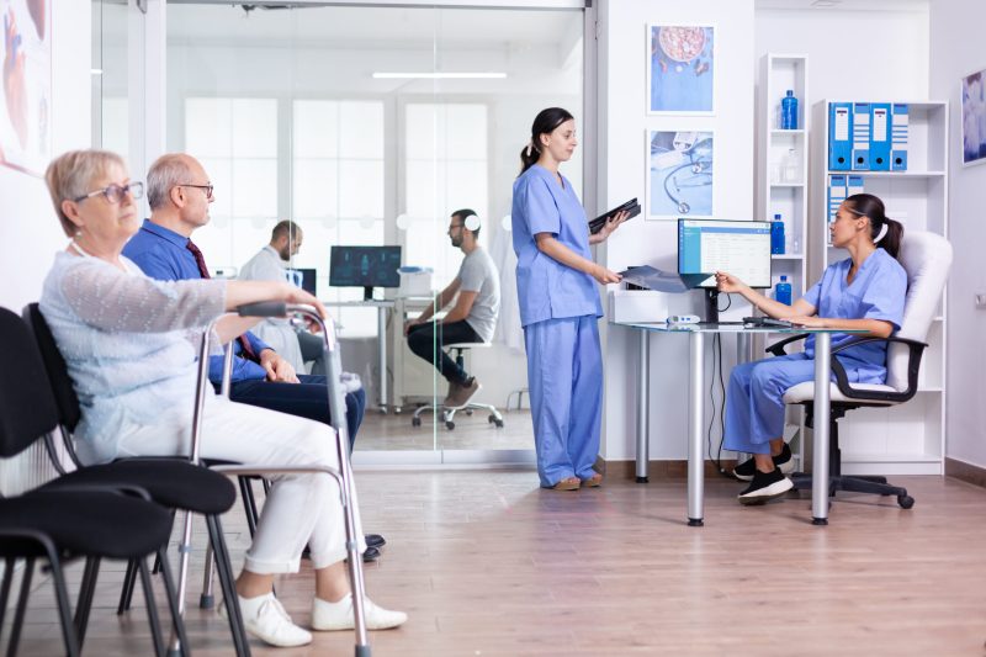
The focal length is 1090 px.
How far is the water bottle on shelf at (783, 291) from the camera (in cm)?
530.1
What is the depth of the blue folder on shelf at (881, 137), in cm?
519.5
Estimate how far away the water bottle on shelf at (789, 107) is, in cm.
526.6
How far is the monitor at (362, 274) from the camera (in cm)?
532.0
